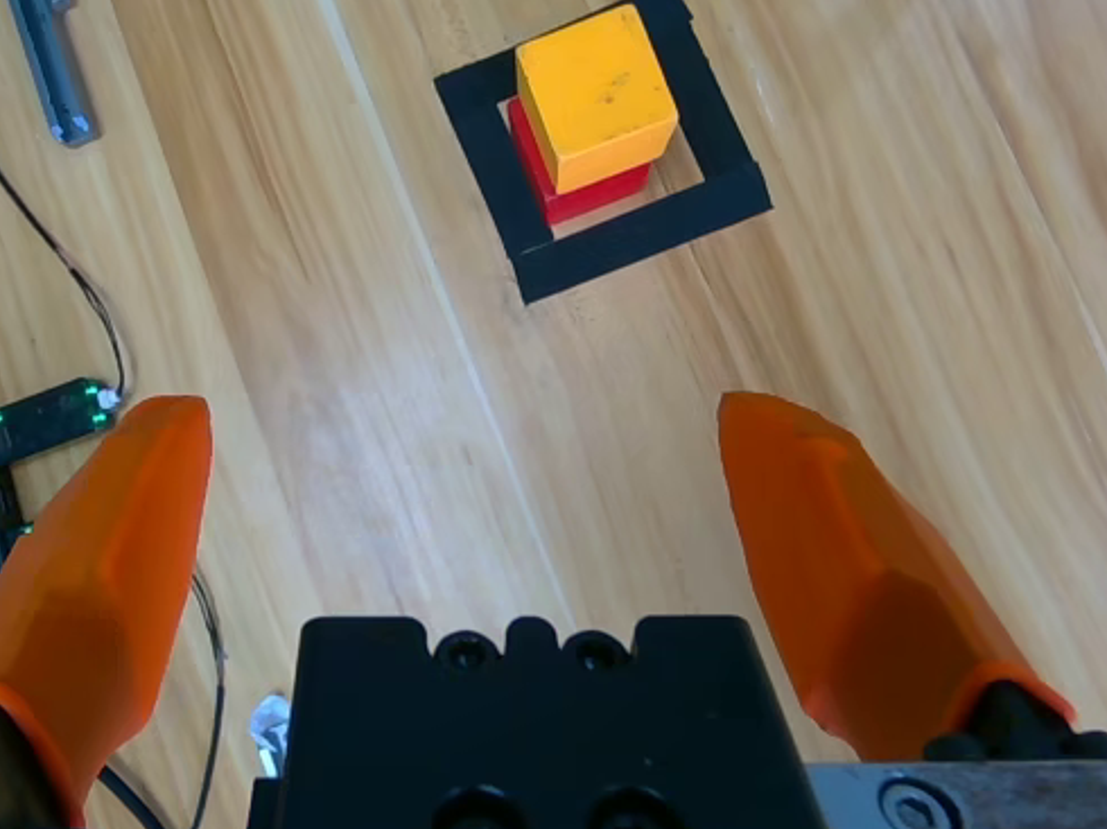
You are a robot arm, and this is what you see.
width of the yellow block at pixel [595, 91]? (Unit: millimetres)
42 millimetres
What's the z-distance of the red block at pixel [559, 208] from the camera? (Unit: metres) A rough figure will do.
0.34 metres
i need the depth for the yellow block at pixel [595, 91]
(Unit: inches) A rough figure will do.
11 inches
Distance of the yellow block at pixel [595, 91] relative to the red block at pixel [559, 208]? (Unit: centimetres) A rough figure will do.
7 centimetres
